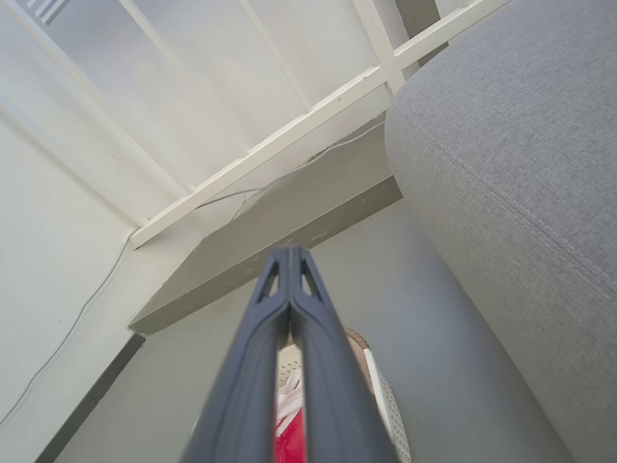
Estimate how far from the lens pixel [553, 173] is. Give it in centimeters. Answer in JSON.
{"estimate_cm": 21.2}
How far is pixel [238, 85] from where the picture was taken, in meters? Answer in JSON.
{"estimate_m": 0.920}
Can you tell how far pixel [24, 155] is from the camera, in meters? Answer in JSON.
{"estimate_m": 0.708}
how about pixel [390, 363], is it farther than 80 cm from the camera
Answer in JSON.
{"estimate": false}
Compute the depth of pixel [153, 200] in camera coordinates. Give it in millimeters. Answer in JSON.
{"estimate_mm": 944}
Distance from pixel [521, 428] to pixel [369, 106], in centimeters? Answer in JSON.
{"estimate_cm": 82.4}
